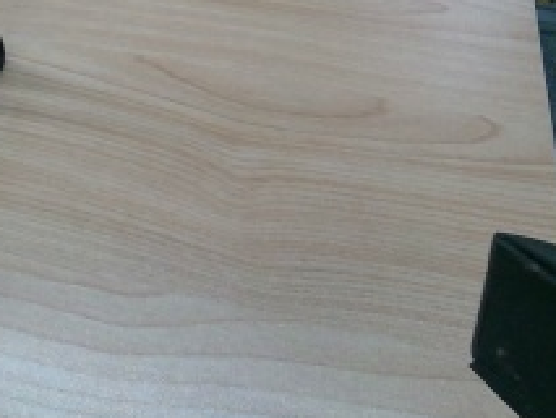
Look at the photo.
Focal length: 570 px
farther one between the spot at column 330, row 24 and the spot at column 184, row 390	the spot at column 330, row 24
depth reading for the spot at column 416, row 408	16.9 centimeters
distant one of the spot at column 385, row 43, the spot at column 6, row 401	the spot at column 385, row 43
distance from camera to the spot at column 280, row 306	17.7 centimeters
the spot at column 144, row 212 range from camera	18.5 centimeters
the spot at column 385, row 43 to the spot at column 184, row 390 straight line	16.2 centimeters
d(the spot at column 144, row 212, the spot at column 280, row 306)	5.4 centimeters
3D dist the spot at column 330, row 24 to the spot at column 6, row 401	18.9 centimeters
